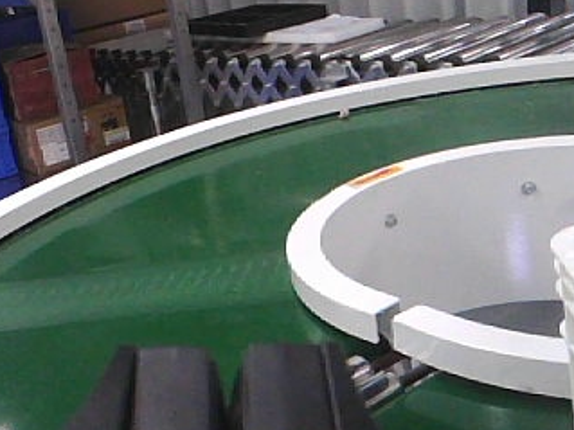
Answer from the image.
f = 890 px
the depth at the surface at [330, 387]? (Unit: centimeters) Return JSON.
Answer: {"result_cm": 10.7}
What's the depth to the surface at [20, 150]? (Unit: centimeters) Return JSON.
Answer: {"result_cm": 310.7}
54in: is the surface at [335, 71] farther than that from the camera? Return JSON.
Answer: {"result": true}
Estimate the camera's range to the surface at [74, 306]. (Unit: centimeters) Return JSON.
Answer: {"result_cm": 103.9}
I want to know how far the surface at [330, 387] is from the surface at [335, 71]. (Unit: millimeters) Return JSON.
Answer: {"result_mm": 2433}
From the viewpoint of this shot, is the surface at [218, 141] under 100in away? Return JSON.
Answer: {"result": true}
